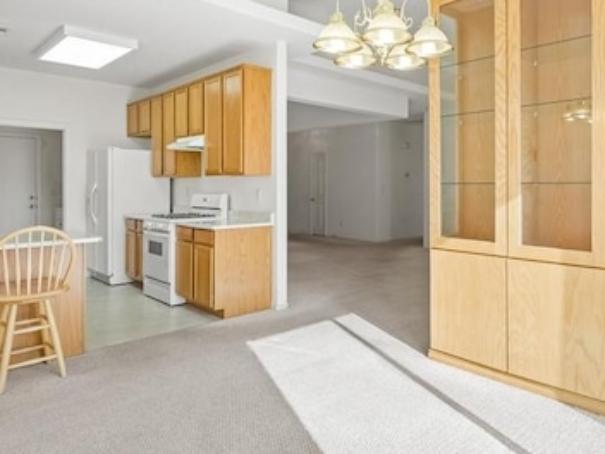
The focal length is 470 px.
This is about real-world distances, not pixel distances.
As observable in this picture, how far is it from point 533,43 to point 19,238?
3736 mm

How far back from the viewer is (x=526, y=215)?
2752 millimetres

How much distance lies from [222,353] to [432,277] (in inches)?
64.4

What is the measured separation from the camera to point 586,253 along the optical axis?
2458 mm

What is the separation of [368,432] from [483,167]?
5.67ft

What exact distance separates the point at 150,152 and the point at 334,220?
18.8 ft

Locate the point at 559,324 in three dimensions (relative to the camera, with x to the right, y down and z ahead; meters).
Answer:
(1.48, 0.55, 2.61)

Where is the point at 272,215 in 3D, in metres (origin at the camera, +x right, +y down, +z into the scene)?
(-0.27, -0.13, 4.88)

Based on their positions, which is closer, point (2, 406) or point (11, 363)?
point (2, 406)

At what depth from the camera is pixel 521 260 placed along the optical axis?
108 inches

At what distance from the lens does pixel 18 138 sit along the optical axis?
8.43m

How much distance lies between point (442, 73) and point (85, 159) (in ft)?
17.0

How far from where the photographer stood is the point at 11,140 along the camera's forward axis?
330 inches

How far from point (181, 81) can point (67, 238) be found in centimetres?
334

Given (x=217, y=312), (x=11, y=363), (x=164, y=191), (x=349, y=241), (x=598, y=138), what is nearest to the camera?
(x=598, y=138)

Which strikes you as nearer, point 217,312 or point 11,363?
point 11,363

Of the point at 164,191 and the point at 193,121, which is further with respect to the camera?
the point at 164,191

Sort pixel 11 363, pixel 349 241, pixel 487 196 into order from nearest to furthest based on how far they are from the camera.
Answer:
1. pixel 487 196
2. pixel 11 363
3. pixel 349 241

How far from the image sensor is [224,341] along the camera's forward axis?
3954 mm

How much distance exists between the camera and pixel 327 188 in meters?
11.5

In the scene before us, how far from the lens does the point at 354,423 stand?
2518 millimetres

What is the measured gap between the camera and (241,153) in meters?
4.72

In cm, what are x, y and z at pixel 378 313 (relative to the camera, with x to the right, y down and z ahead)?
(77, 83, 463)
